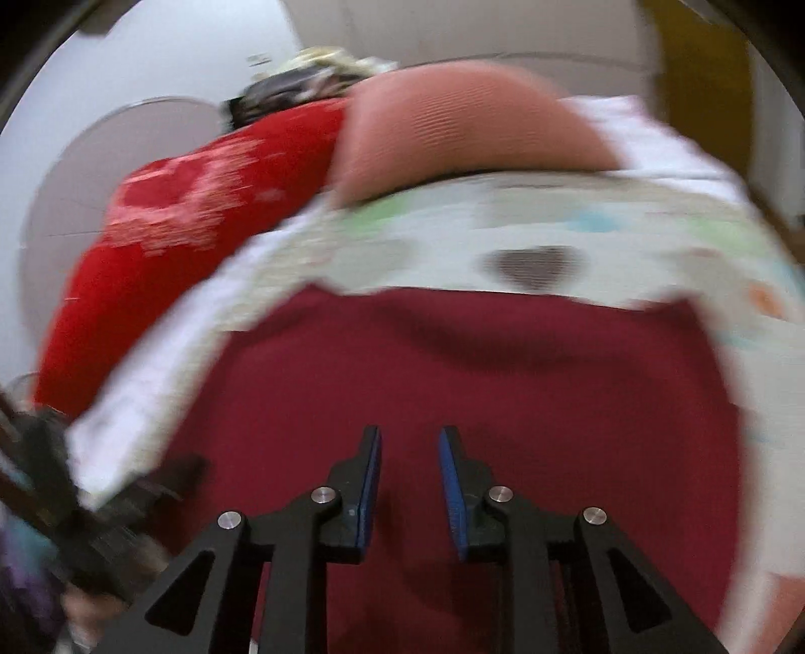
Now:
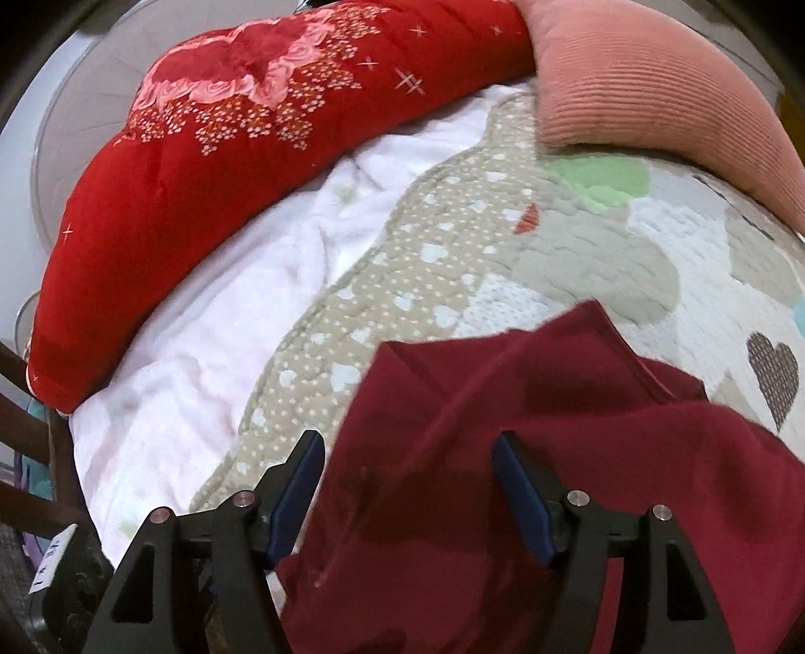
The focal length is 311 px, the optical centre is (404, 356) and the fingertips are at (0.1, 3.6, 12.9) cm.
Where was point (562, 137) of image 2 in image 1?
[349, 199]
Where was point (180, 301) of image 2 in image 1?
[135, 354]
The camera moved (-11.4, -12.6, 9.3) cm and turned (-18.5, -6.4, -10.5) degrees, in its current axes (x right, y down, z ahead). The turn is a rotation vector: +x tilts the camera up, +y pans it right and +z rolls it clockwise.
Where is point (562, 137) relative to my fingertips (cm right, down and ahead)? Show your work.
In image 1: (349, 199)
Lens distortion: too large to triangulate
Depth by eye ≈ 17.8 cm
Right of the camera ≈ 12.7 cm
Down from the camera ≈ -17.6 cm
From the fingertips = (right, down, depth) - fingertips = (12.7, -17.6, 17.8) - (0.1, 3.6, 12.9) = (12.6, -21.2, 4.9) cm
Would closing now pinch that exact spot? no
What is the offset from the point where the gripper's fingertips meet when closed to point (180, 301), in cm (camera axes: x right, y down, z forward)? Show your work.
In image 1: (135, 354)
Lens distortion: too large to triangulate
Depth by eye ≈ 24.8 cm
Right of the camera ≈ -22.3 cm
Down from the camera ≈ -5.5 cm
From the fingertips = (right, down, depth) - fingertips = (-22.3, -5.5, 24.8) - (0.1, 3.6, 12.9) = (-22.4, -9.1, 11.9) cm
Would closing now pinch that exact spot? no
